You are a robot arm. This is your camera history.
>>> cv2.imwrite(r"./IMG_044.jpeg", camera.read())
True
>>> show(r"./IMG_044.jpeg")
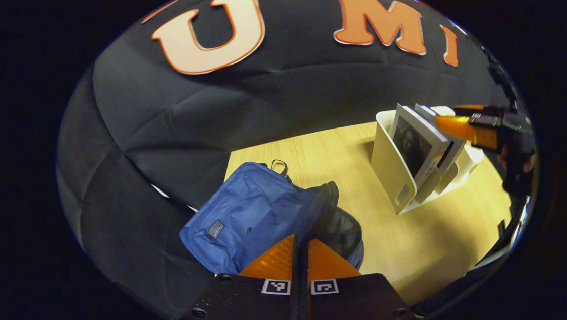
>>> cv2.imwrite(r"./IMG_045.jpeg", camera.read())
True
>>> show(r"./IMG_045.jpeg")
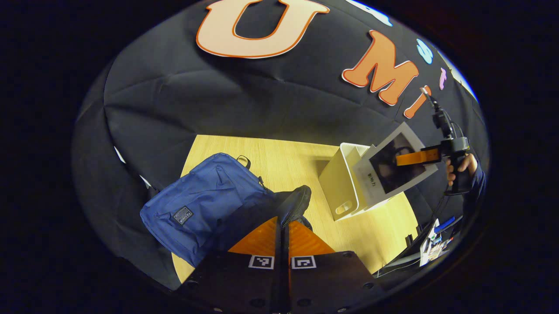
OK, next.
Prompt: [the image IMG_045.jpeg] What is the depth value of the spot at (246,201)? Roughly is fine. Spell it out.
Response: Three hundred eighteen millimetres.

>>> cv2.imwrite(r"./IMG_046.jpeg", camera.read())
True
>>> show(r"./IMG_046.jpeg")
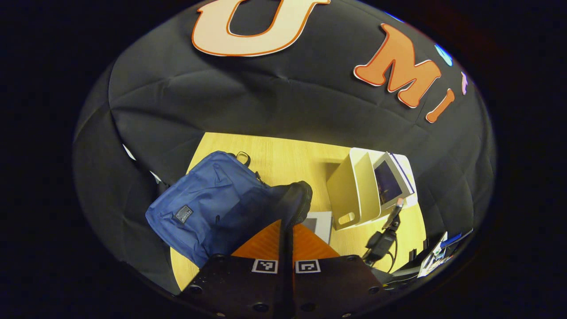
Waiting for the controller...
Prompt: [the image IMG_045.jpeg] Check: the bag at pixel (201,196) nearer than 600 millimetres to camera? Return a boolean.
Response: True

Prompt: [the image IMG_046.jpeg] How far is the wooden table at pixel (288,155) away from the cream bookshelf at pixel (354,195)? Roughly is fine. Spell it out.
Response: Three hundred twenty-four millimetres.

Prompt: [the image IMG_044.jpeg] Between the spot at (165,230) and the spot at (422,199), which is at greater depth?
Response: The spot at (165,230).

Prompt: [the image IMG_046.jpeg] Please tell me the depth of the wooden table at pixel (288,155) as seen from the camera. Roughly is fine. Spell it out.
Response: Five hundred eighty-four millimetres.

